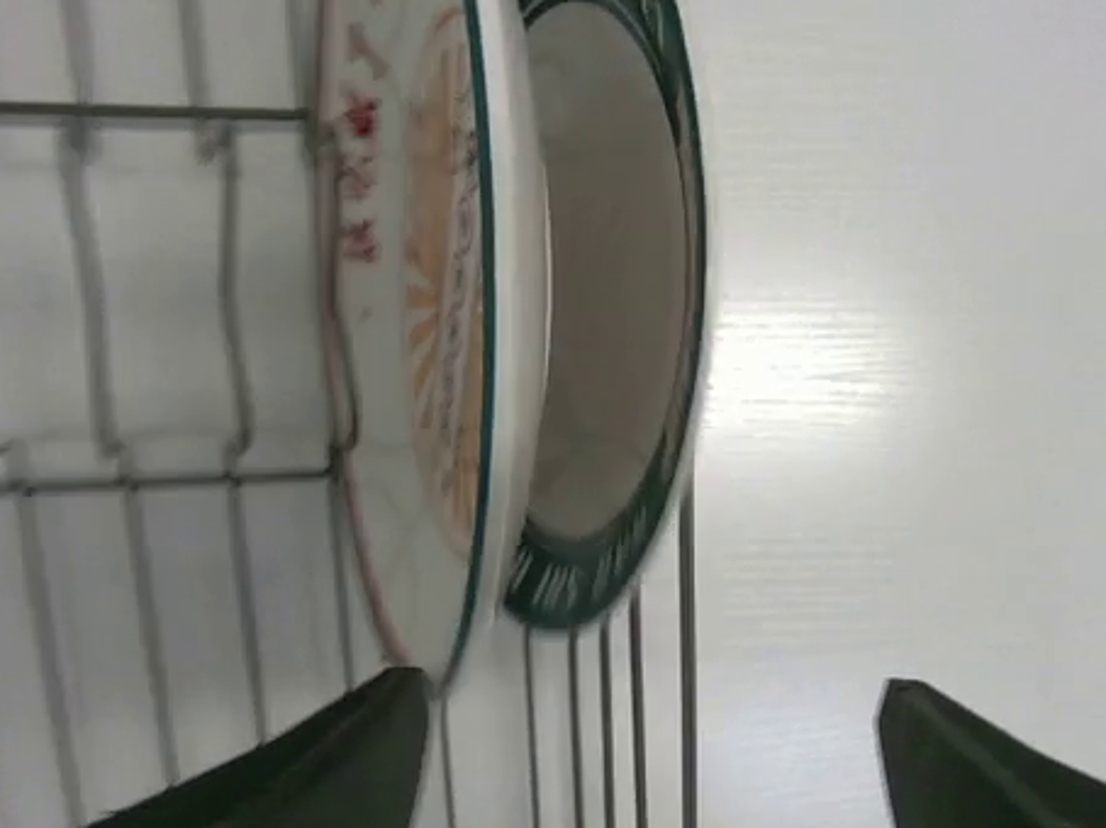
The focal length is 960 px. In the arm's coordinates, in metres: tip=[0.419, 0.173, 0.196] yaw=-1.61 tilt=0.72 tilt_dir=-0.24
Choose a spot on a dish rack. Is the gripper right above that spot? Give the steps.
Dish rack: pixel (101, 612)
Where the gripper would land: (596, 611)
Gap right in the image: about -0.151 m
Gap up in the image: about -0.022 m
Image right, in the arm's axes = (cos(yaw), sin(yaw)) = (cos(-1.61), sin(-1.61)) = (-0.039, -0.999)
Image up, in the arm's axes = (-sin(yaw), cos(yaw)) = (0.999, -0.039)
Move = gap right * image right + gap up * image up = -0.151 * (-0.039, -0.999) + (-0.022) * (0.999, -0.039) = (-0.016, 0.152) m
Goal = tip + move = (0.419, 0.173) + (-0.016, 0.152) = (0.403, 0.325) m
Distance to move = sqrt((-0.016)^2 + 0.152^2) = 0.153 m
Lined up (within 0.02 m)? 0.153 >= 0.02, so no
